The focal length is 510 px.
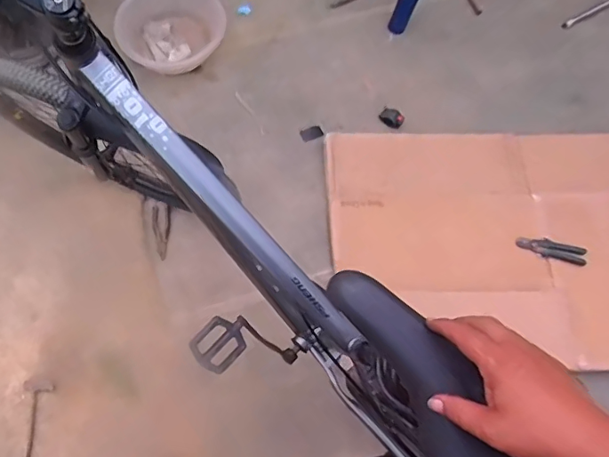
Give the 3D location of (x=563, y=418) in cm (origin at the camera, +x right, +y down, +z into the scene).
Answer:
(19.3, 14.4, 40.4)

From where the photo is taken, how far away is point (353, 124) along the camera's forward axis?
62.04 inches

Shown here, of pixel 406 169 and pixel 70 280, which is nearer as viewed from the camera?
pixel 70 280

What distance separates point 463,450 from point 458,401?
0.178 feet

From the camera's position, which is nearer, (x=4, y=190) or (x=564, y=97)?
(x=4, y=190)

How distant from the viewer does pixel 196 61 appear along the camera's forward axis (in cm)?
153.2

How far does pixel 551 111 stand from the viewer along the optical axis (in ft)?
5.550

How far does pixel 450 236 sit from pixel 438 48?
656mm

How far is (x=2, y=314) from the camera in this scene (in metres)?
1.242

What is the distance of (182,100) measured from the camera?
58.35 inches

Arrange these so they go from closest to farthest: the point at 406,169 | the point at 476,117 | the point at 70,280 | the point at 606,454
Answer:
the point at 606,454 < the point at 70,280 < the point at 406,169 < the point at 476,117

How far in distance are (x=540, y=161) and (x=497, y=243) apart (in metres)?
0.276

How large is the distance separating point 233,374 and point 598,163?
1.149 m

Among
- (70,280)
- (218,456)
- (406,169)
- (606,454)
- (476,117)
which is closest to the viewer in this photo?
(606,454)

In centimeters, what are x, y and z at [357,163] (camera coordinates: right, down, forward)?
(14.4, -18.2, 145.5)

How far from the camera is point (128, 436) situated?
45.28 inches

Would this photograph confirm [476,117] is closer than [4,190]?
No

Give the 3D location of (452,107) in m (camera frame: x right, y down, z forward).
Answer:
(0.456, -0.377, 1.666)

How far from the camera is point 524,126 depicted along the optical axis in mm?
1674

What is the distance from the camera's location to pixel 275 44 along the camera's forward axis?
1671 millimetres

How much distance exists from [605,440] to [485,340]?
0.107 metres

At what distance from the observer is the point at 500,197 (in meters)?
1.460

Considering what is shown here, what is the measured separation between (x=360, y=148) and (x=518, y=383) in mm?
1097
